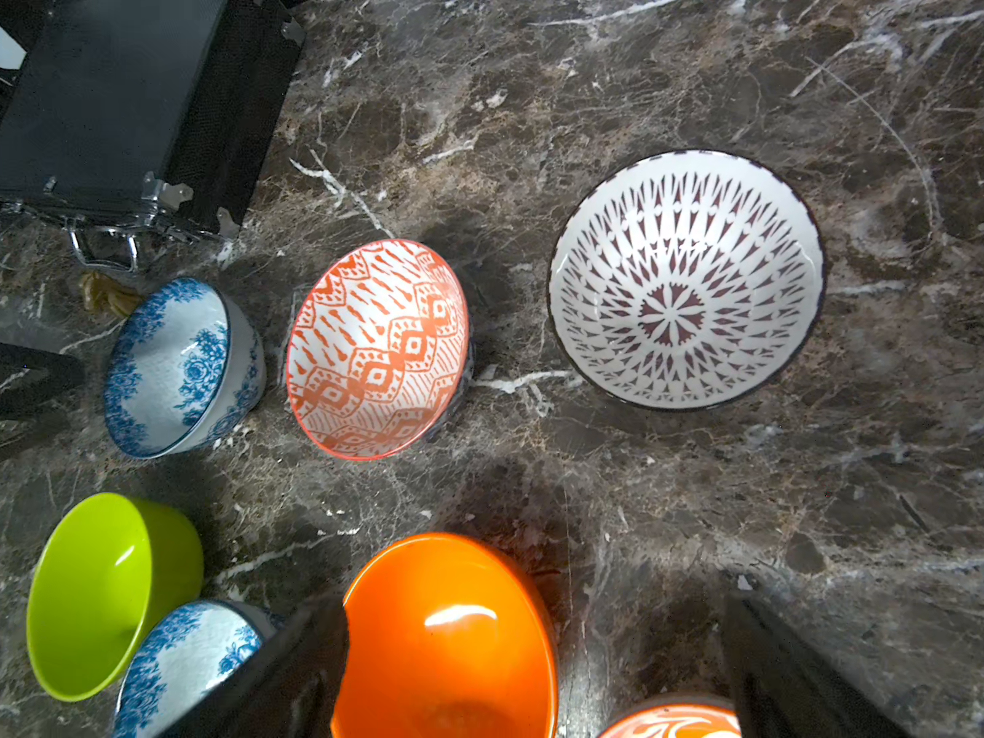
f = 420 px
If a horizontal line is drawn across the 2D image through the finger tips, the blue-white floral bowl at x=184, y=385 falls above it.
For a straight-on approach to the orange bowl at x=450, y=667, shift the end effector 43 millimeters left and 141 millimeters down.
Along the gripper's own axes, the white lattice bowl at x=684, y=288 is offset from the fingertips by 83 millimeters right, 28 millimeters up and 160 millimeters forward.
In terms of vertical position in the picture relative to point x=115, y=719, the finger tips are further up.
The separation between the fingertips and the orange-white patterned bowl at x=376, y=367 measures 213 millimeters.
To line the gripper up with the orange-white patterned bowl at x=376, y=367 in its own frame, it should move 102 millimeters left and 28 millimeters down.
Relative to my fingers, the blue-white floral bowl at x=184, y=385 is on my left.
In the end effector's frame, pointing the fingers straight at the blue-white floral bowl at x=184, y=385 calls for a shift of 260 millimeters left and 54 millimeters down.
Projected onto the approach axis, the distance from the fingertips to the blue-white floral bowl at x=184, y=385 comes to 210 millimeters.
